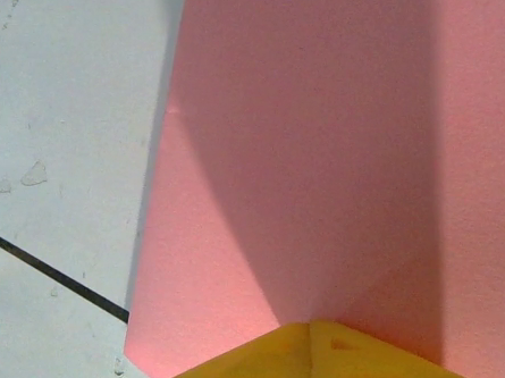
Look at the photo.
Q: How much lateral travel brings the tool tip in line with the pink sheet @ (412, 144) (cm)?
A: right: 1.8 centimeters
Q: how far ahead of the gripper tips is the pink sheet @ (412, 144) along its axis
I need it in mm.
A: ~7 millimeters
